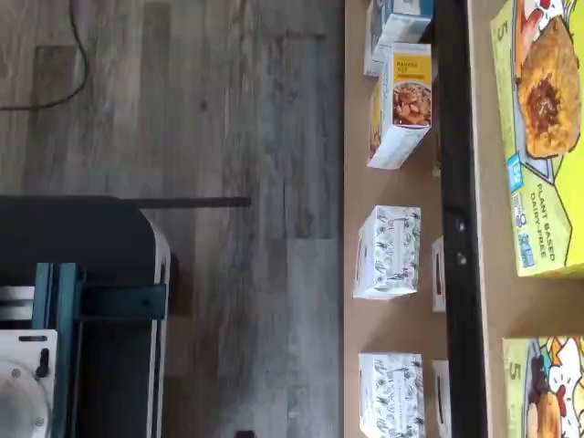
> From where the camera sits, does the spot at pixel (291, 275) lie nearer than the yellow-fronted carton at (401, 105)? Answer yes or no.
No
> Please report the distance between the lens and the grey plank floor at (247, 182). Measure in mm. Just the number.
1053
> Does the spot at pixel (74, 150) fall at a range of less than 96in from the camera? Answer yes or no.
Yes
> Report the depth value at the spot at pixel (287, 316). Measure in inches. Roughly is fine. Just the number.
40
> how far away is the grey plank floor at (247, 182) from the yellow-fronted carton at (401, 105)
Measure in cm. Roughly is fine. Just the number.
38
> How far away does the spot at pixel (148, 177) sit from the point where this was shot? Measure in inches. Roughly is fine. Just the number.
42
